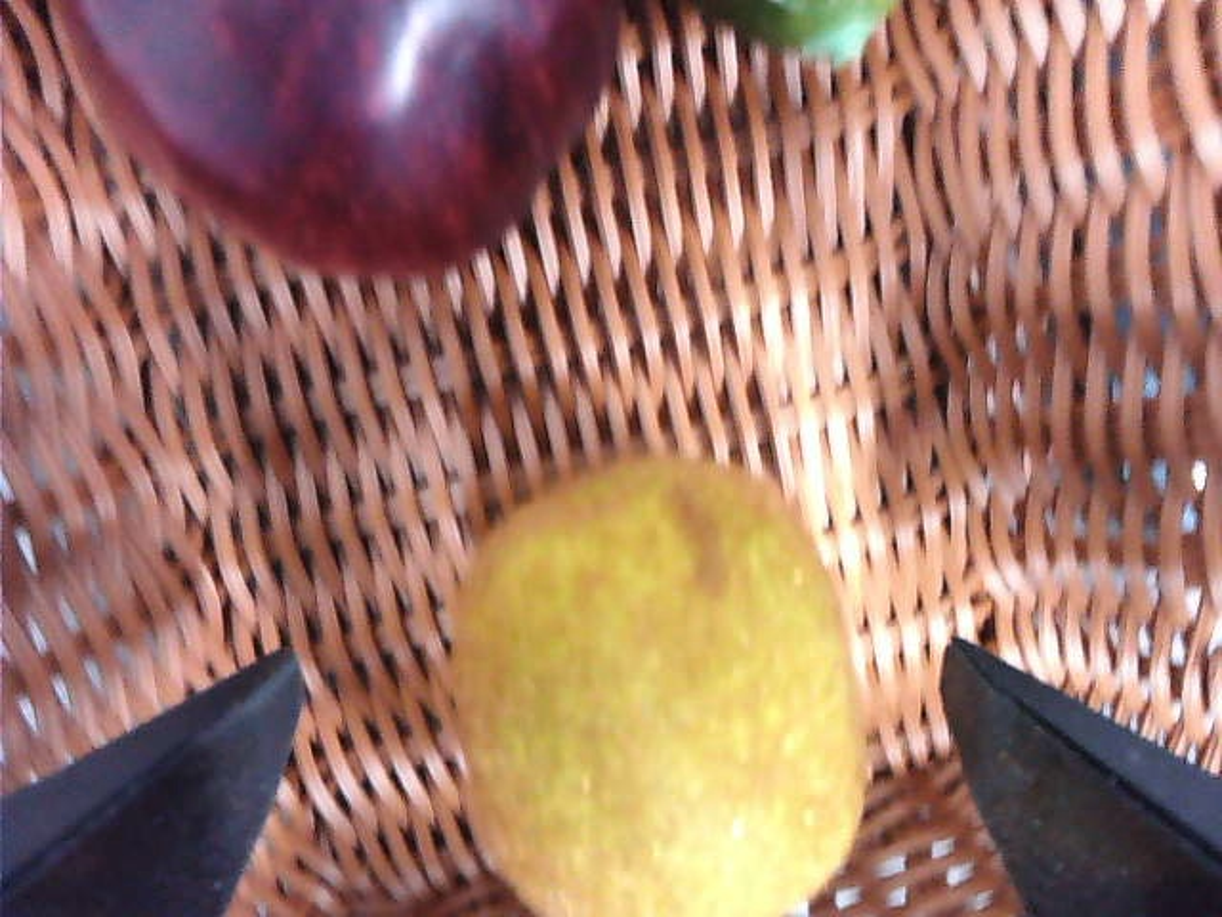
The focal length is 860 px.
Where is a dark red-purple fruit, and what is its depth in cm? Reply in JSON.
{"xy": [344, 115], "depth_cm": 8.5}
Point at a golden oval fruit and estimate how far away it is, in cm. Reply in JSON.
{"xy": [657, 688], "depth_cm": 10.7}
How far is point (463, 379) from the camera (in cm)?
14.6
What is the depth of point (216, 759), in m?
0.101
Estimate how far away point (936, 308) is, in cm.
14.5
